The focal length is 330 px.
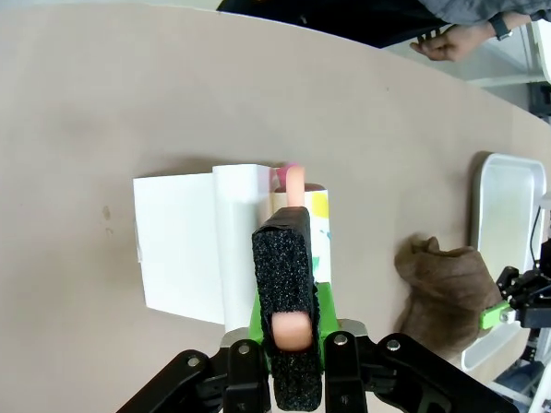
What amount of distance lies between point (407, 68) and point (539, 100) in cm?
346.0

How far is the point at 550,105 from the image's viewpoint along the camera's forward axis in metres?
2.438

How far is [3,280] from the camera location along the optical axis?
19.5 cm

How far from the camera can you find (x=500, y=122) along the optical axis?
0.471 metres

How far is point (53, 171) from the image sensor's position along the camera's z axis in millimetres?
211

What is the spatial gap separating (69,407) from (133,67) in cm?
29.6

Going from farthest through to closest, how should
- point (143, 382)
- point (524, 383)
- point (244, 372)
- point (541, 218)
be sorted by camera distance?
point (524, 383), point (541, 218), point (143, 382), point (244, 372)

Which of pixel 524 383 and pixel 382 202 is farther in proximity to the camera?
pixel 524 383

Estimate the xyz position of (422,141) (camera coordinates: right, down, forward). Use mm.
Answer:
(178, -81, 376)

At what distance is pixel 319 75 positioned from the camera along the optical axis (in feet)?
0.995

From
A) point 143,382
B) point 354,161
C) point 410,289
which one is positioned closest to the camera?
point 143,382

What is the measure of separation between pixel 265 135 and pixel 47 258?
0.207m

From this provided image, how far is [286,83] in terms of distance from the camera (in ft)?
0.946

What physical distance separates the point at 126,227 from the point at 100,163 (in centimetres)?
5.3

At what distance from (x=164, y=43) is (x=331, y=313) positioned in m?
0.235

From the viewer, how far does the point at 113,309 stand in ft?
0.783

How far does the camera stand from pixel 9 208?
0.643ft

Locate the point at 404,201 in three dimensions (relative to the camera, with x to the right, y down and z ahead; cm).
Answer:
(15.0, -0.7, 36.8)

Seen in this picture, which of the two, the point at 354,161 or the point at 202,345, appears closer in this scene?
the point at 202,345

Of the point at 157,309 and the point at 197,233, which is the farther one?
the point at 157,309

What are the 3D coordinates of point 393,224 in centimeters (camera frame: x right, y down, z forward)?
(13.5, 2.0, 36.4)

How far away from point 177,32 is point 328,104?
0.154 m

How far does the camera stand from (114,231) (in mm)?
236
